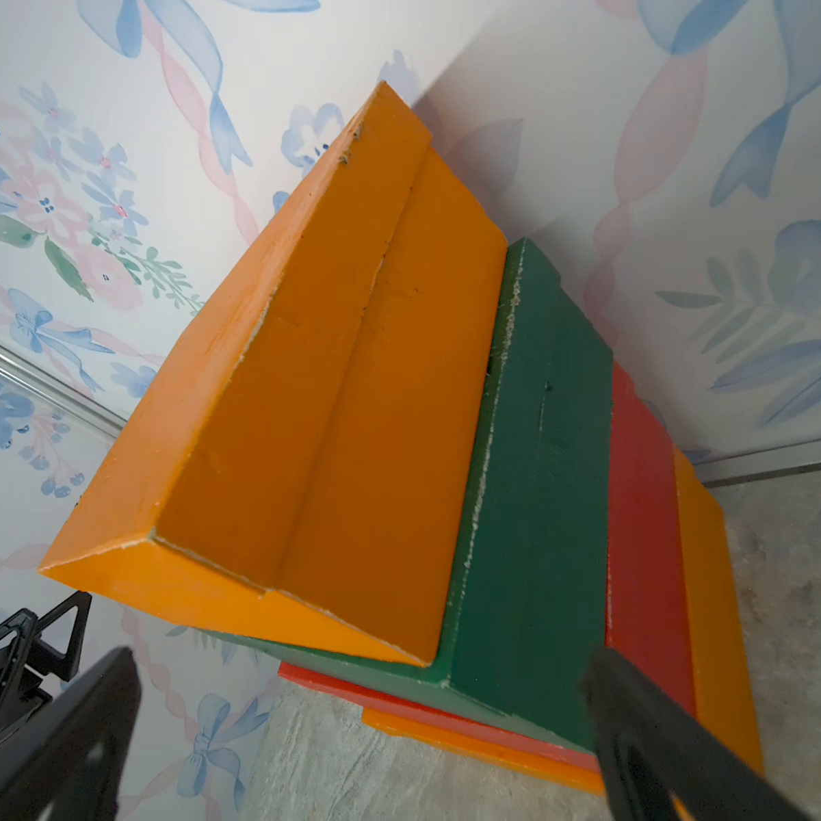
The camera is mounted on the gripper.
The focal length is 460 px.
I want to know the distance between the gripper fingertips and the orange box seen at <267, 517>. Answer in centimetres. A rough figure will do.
It measures 6 centimetres.

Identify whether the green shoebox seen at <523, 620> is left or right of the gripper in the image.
My answer: right.

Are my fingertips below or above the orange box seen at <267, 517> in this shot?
The fingertips appear below the orange box seen at <267, 517> in the shot.

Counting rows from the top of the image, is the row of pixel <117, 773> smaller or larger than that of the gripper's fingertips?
The row number is larger for pixel <117, 773>.

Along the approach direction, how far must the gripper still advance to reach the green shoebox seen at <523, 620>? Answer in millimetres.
Roughly 84 millimetres.

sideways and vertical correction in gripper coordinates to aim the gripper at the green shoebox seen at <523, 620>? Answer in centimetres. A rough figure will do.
Move the gripper 7 centimetres to the right and 8 centimetres down.

